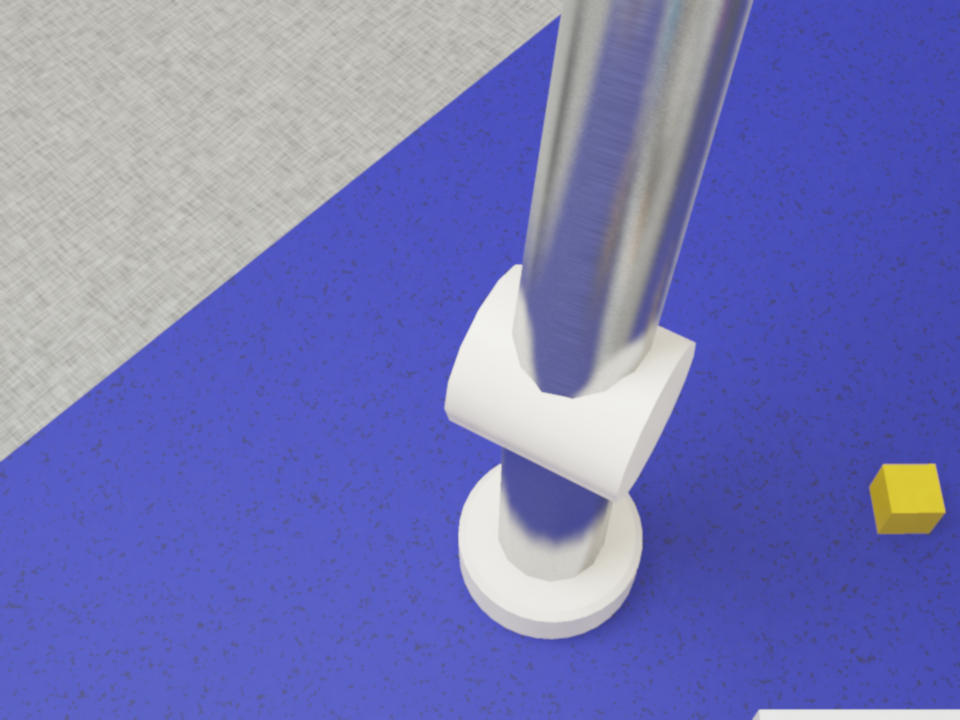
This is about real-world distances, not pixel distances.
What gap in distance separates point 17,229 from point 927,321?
1.55 meters

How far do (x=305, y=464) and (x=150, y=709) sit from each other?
159 mm

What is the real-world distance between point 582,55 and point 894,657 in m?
0.44

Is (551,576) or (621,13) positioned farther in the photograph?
(551,576)

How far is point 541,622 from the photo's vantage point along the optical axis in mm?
681

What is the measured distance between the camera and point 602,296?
1.557 feet

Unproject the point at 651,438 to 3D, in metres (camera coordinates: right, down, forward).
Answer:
(0.073, 0.034, 0.561)

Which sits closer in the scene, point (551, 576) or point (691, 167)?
point (691, 167)

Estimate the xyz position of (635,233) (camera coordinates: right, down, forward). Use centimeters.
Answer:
(5.3, -4.3, 45.0)

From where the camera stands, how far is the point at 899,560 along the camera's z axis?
731mm

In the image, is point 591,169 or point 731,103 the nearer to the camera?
point 591,169

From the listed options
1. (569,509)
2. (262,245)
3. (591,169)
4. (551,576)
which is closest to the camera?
(591,169)

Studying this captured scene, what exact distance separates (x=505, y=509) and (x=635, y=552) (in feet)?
0.29

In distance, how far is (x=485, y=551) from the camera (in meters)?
0.69

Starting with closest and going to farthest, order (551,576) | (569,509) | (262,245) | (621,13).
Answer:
1. (621,13)
2. (569,509)
3. (551,576)
4. (262,245)

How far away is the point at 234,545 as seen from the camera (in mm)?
733

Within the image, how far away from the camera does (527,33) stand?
2.21 metres

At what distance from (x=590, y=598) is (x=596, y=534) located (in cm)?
4.7

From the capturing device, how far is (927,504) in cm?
71.6

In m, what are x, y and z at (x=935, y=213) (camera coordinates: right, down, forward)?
(0.296, -0.095, 0.853)

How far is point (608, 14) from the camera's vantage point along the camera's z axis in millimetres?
385

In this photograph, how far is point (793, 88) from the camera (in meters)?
0.91

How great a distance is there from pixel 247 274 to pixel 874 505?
1.322 feet
